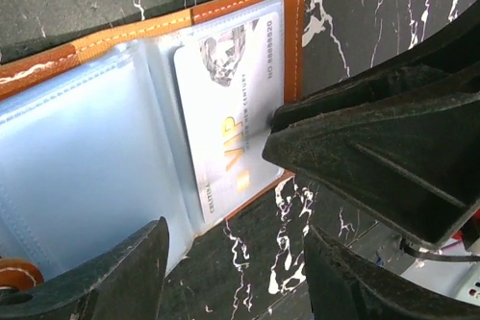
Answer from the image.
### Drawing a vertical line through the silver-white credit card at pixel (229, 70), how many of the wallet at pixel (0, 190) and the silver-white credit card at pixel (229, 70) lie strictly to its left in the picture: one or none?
one

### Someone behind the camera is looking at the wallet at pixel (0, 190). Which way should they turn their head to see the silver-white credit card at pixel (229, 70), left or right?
right

